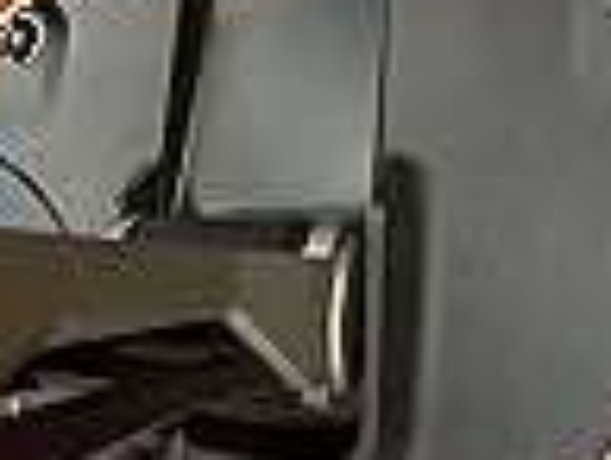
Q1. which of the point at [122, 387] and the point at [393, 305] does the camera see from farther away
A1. The point at [393, 305].

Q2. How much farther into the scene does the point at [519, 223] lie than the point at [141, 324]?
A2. About 0.194 m.

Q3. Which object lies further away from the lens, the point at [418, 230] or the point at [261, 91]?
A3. The point at [261, 91].

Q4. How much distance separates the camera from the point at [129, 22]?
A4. About 0.514 m.

